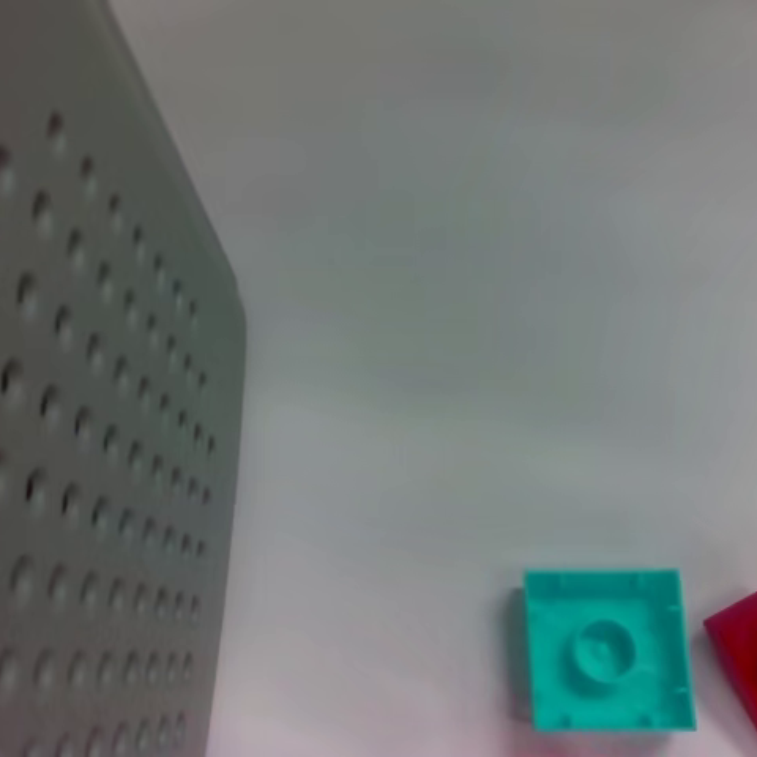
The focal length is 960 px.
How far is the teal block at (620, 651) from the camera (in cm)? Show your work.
Actual size ≈ 3.1 cm
Edges: (527, 651), (686, 651)
Size in the image = 686 - 527 = 159 px
Depth = focal length * actual size / size in the image = 960 * 3.1 / 159 = 18.7 cm
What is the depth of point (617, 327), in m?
0.222
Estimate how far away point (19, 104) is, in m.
0.105
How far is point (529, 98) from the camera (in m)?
0.238
